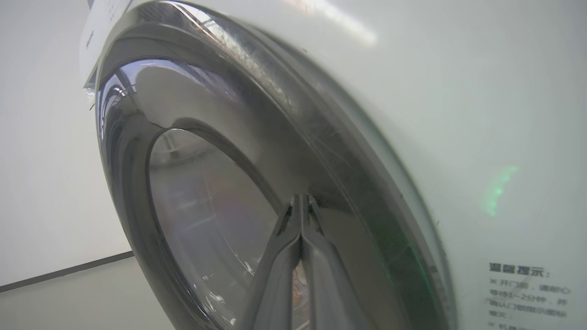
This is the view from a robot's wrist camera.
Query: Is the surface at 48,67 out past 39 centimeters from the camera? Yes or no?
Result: yes
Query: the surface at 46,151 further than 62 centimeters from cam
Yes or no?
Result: yes
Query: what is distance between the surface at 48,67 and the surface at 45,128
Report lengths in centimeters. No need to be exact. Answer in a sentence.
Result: My estimate is 27 centimeters.
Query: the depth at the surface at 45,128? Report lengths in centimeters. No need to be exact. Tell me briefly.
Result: Estimated at 94 centimeters.
